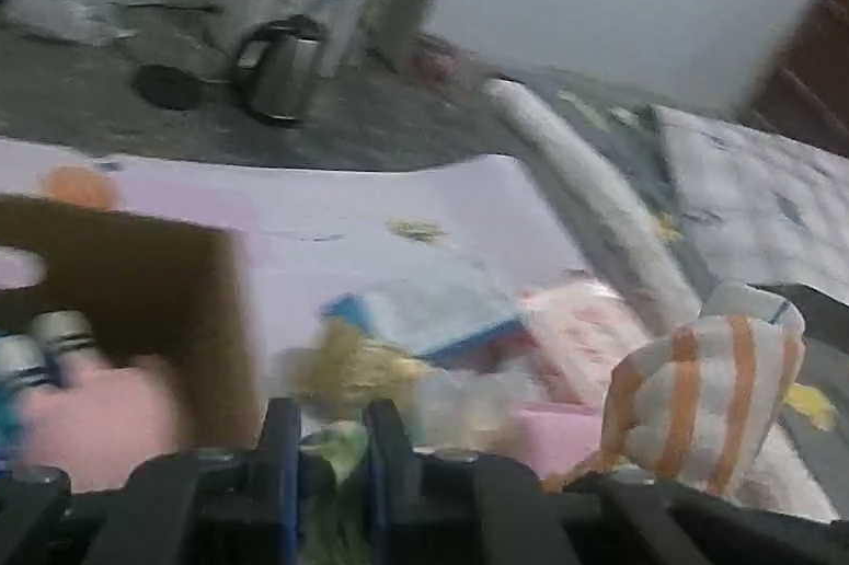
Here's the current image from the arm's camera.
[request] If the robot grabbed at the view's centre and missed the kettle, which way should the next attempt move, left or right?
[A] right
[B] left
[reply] B
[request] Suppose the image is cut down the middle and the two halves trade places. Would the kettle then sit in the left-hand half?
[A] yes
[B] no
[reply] B
